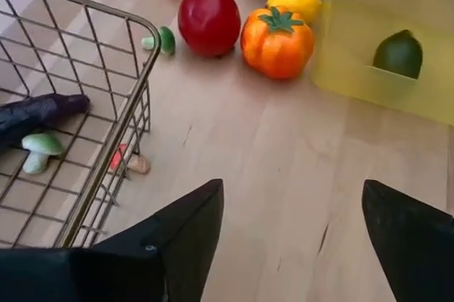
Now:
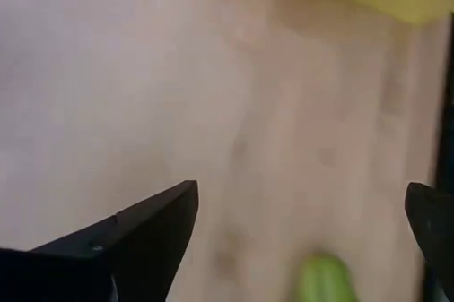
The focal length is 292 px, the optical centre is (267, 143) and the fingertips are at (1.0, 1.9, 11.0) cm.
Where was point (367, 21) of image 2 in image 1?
[426, 129]
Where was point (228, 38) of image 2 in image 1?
[313, 152]
